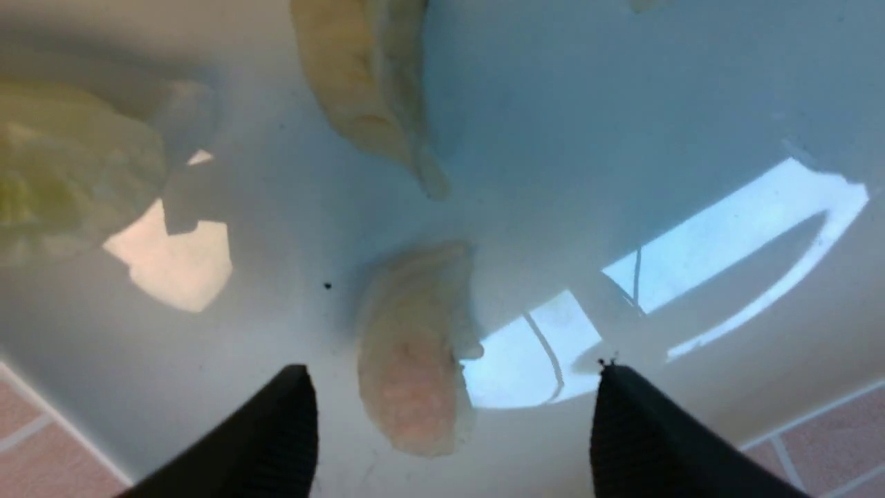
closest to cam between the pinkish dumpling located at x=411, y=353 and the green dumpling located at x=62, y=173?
The green dumpling.
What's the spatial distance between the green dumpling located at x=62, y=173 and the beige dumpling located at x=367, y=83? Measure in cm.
5.0 cm.
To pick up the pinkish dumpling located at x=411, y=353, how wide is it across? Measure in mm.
29 mm.
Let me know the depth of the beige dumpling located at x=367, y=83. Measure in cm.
10.1 cm.
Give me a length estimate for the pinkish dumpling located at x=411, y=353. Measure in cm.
4.5 cm.
